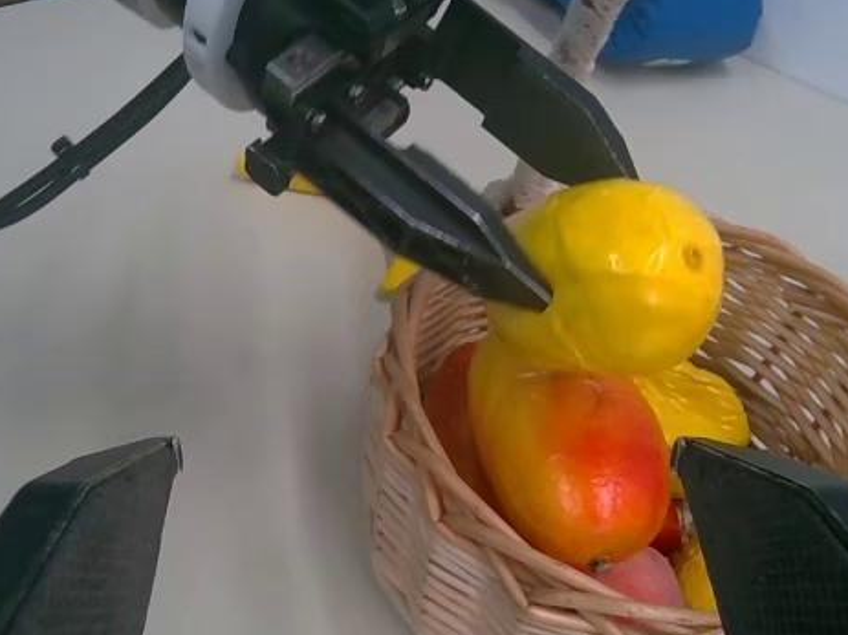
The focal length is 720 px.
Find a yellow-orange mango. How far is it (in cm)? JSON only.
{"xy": [576, 465], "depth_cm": 21.3}
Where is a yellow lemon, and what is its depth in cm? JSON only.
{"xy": [629, 273], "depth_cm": 17.1}
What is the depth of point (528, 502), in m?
0.22
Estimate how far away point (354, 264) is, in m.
0.41
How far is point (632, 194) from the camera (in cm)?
17.6
